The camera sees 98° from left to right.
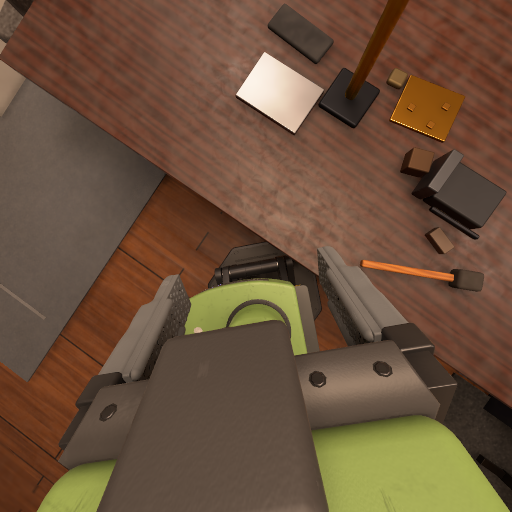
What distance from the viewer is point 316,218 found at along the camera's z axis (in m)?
0.554

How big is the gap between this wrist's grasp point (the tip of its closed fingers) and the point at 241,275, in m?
0.577

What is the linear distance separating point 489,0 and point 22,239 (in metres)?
2.228

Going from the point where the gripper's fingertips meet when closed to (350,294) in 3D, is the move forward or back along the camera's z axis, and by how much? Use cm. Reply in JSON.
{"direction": "back", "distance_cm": 5.4}

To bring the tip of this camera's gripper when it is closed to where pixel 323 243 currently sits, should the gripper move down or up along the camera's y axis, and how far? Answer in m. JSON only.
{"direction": "up", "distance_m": 0.046}

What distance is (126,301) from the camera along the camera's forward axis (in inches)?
53.27

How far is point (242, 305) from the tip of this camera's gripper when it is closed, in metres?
0.369

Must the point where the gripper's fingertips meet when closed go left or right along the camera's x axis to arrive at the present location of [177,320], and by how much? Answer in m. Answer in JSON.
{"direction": "left", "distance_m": 0.045}

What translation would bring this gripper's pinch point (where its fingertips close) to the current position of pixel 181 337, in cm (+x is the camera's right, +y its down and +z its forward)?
(-1.5, 0.5, -10.2)

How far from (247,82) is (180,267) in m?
1.025

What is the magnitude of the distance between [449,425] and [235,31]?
1.997 m

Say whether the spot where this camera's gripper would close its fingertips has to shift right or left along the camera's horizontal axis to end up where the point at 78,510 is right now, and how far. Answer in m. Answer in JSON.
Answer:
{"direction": "left", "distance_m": 0.033}

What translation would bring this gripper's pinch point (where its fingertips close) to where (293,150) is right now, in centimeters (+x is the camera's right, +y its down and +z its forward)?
(9.8, -28.0, 40.0)

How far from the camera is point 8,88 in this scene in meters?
1.338

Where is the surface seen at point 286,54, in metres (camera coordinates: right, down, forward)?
(0.077, -0.507, 0.560)

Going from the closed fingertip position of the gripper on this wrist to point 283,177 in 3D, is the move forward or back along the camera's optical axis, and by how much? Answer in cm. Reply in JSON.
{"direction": "forward", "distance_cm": 40.1}

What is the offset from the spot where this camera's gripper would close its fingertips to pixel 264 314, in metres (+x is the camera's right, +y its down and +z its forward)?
(0.020, 0.099, 0.278)

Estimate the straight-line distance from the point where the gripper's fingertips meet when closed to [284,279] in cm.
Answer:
53.8

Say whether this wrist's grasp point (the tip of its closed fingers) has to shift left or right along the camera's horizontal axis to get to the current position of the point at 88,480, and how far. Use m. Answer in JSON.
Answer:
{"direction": "left", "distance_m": 0.034}

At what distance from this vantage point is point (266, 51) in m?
0.563
